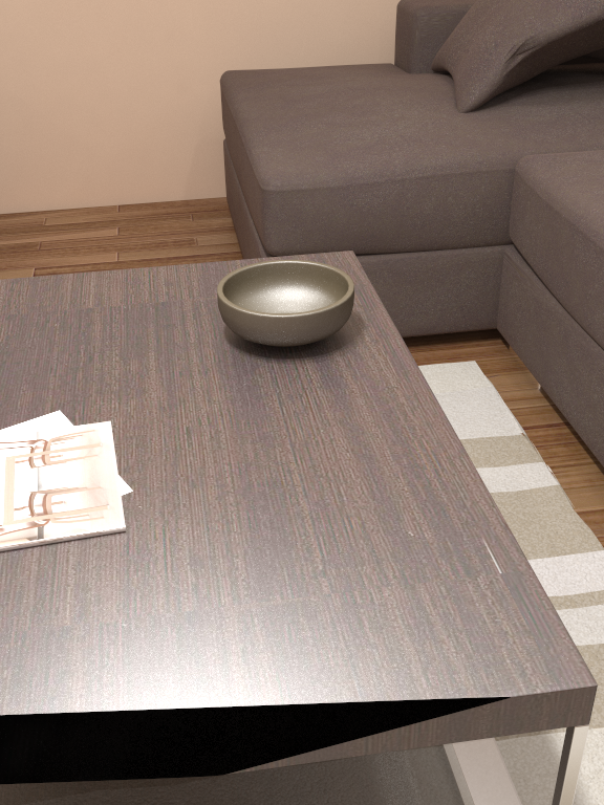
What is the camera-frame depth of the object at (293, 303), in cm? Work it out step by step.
Edges: (217, 306), (354, 300)
True size across the view ≈ 22.1 cm
Apparent size = √((354 - 217)² + (306 - 300)²) = 137 px
Focal length ≈ 930 px
Distance from the camera = focal length · true size / apparent size = 930 · 22.1 / 137 = 150.0 cm
